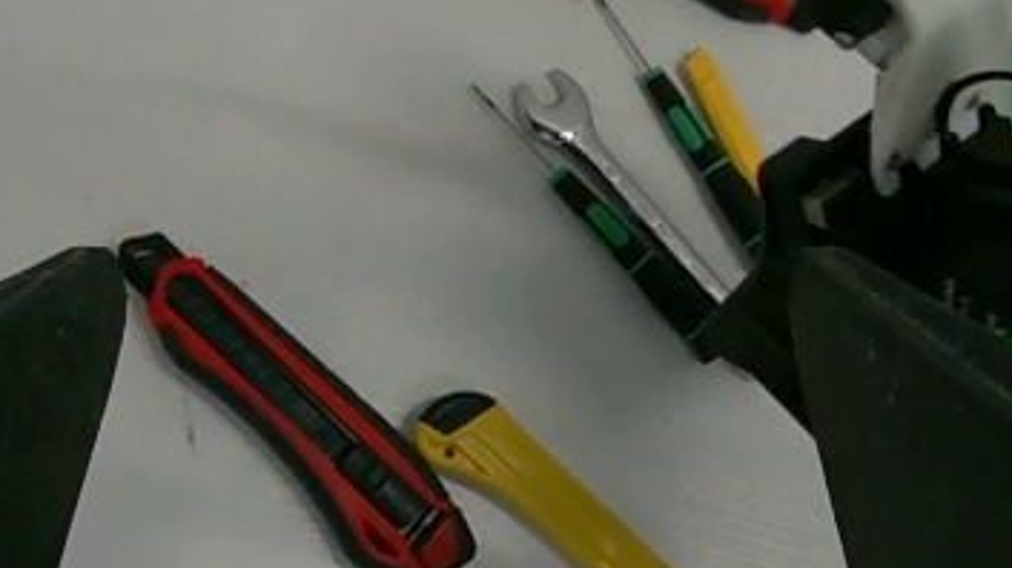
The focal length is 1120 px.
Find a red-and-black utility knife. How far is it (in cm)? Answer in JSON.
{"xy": [397, 526], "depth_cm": 37.2}
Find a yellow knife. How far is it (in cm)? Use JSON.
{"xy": [468, 434], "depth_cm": 39.3}
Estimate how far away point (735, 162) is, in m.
0.482
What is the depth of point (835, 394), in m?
0.134
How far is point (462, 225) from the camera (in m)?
0.435
